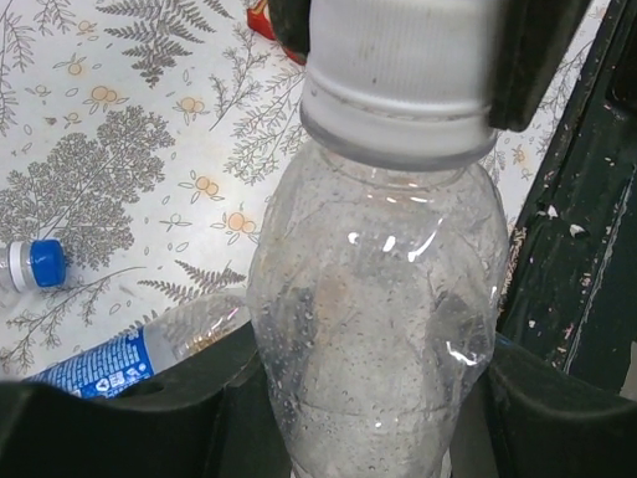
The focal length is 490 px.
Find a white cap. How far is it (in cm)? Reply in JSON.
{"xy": [407, 20], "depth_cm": 5.9}
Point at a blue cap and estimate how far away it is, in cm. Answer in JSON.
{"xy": [49, 268], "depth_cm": 29.8}
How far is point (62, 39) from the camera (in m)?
0.34
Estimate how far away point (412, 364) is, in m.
0.08
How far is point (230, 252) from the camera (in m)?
0.35
